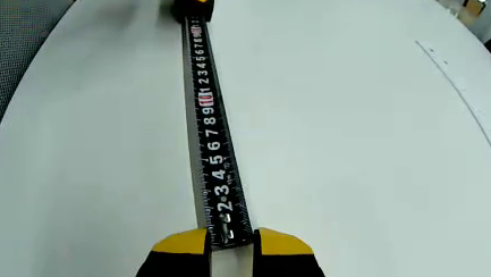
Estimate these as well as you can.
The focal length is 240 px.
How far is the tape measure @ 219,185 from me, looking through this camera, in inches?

5.2

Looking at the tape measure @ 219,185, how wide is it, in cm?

2.6

